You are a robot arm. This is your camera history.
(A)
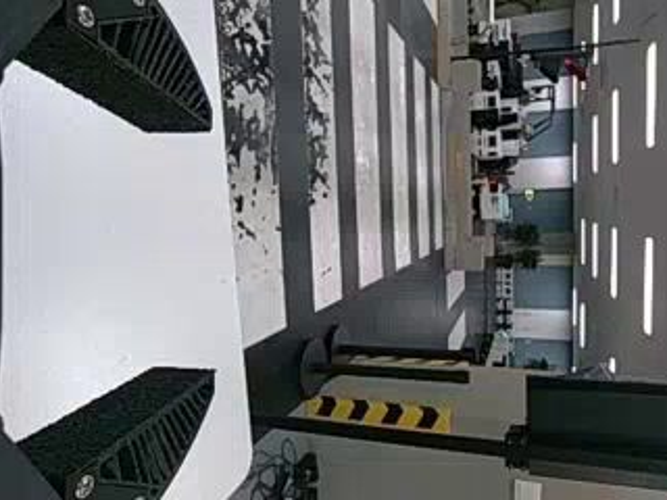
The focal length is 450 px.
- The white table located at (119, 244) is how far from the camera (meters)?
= 0.52
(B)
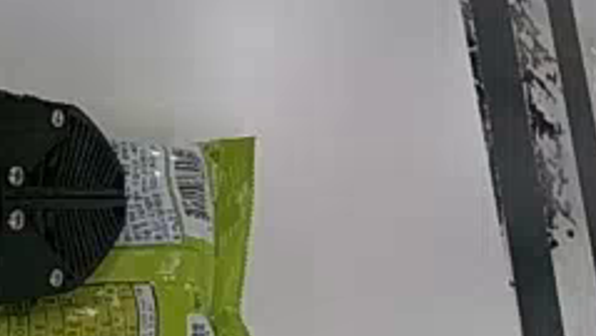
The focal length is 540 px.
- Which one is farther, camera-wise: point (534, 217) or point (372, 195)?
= point (534, 217)
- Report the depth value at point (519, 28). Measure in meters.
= 2.41
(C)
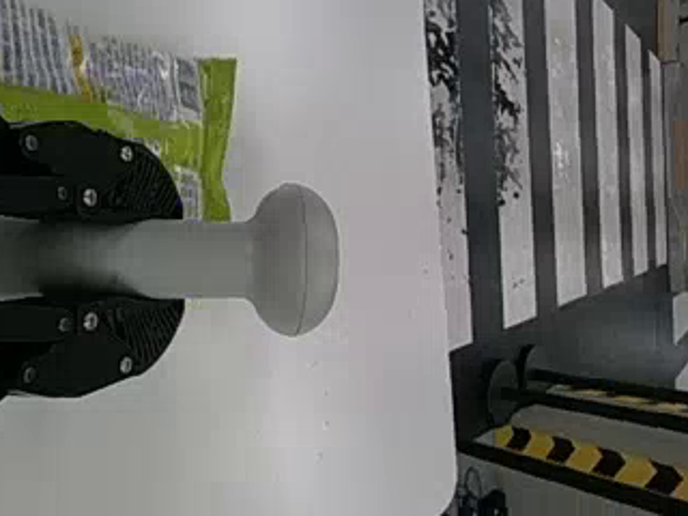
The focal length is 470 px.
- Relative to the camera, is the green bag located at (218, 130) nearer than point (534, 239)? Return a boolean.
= True
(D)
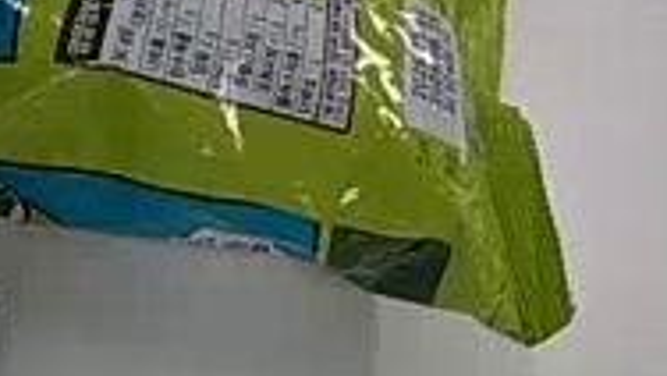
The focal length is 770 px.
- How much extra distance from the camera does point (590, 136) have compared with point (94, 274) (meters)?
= 0.10
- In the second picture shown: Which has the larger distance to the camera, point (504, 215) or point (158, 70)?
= point (504, 215)
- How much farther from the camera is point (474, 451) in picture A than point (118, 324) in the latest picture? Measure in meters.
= 1.22
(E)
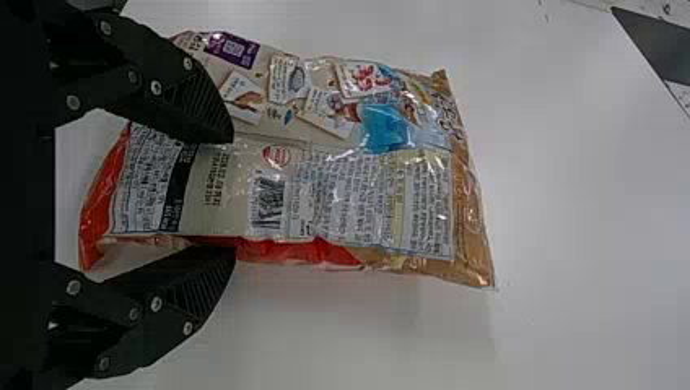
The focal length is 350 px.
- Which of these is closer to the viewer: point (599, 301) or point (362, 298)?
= point (362, 298)
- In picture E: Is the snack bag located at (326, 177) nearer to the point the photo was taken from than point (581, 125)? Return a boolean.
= True
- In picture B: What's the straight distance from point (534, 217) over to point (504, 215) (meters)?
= 0.23
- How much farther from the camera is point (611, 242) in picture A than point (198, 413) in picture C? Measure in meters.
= 7.30
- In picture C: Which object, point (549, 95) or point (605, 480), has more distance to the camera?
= point (549, 95)
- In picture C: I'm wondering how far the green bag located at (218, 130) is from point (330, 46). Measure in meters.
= 0.20
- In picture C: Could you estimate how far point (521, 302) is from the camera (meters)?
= 2.53
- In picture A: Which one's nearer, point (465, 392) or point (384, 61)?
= point (465, 392)
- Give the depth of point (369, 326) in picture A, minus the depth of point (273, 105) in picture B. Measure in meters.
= 3.17
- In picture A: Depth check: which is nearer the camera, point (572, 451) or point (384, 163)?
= point (572, 451)
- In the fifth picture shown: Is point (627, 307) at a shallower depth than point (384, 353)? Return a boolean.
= False
